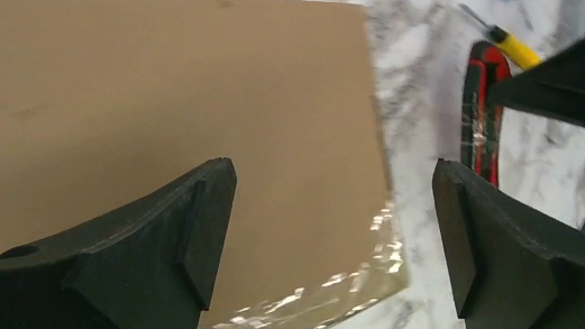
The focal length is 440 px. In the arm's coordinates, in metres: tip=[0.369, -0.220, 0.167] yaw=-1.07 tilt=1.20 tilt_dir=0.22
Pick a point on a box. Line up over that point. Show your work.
Box: at (122, 87)
Spot straight below the gripper: (238, 187)
Offset right in the picture ≈ -0.057 m
Offset up in the picture ≈ 0.042 m
Picture right, in the arm's axes = (cos(yaw), sin(yaw)) = (cos(-1.07), sin(-1.07)) = (0.480, -0.877)
Picture up, in the arm's axes = (-sin(yaw), cos(yaw)) = (0.877, 0.480)
Move = offset right × picture right + offset up × picture up = -0.057 × (0.480, -0.877) + 0.042 × (0.877, 0.480) = (0.009, 0.070) m
New position = tip + move = (0.369, -0.220) + (0.009, 0.070) = (0.378, -0.150) m
Distance to move = √(0.009² + 0.070²) = 0.071 m
Lined up to begin with (within 0.02 m)? 0.071 ≥ 0.02, so no
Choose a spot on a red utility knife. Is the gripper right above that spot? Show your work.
Red utility knife: at (487, 67)
Spot straight below the gripper: (238, 187)
Offset right in the picture ≈ 0.193 m
Offset up in the picture ≈ 0.099 m
Picture right, in the arm's axes = (cos(yaw), sin(yaw)) = (cos(-1.07), sin(-1.07)) = (0.480, -0.877)
Picture up, in the arm's axes = (-sin(yaw), cos(yaw)) = (0.877, 0.480)
Move = offset right × picture right + offset up × picture up = 0.193 × (0.480, -0.877) + 0.099 × (0.877, 0.480) = (0.179, -0.122) m
New position = tip + move = (0.369, -0.220) + (0.179, -0.122) = (0.548, -0.342) m
Distance to move = √(0.179² + (-0.122)²) = 0.217 m
Lined up (within 0.02 m)? 0.217 ≥ 0.02, so no
